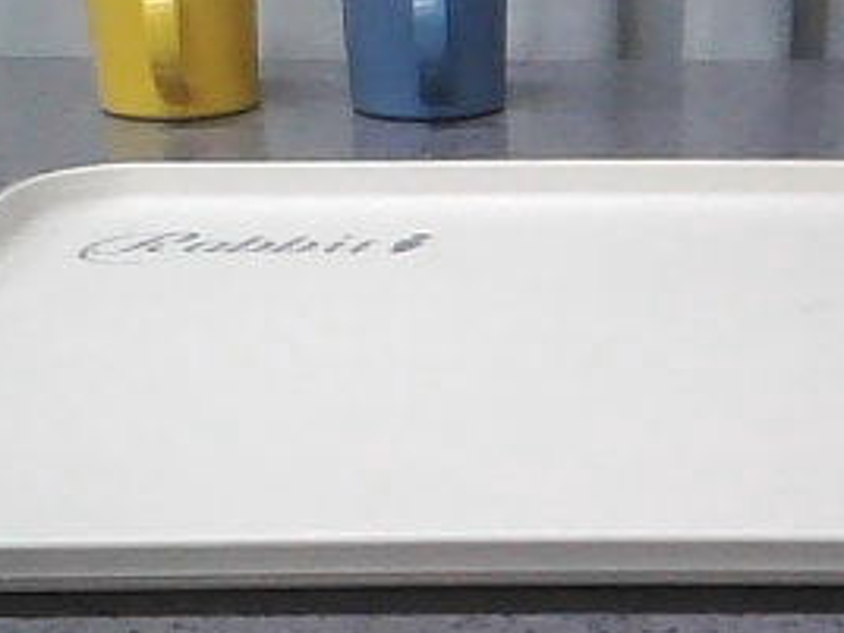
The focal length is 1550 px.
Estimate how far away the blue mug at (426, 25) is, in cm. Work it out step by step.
Edges: (347, 25), (505, 25)
Physical span ≈ 6.4 cm
Apparent span = 505 - 347 = 158 px
Depth = focal length × physical span / apparent span = 1550 × 6.4 / 158 = 62.8 cm
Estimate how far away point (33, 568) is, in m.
0.263
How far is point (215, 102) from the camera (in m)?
0.635
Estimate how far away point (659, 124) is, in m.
0.844
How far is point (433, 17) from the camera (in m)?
0.604
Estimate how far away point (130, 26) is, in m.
0.617
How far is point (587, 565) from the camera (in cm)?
26.6
